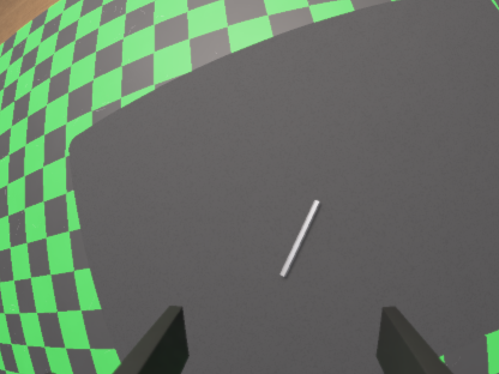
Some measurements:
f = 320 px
the driver bit sideways correction - right by 1.3 cm
the spot at x=215, y=324 sideways correction - left by 5.4 cm
the spot at x=48, y=175 sideways correction - left by 25.7 cm
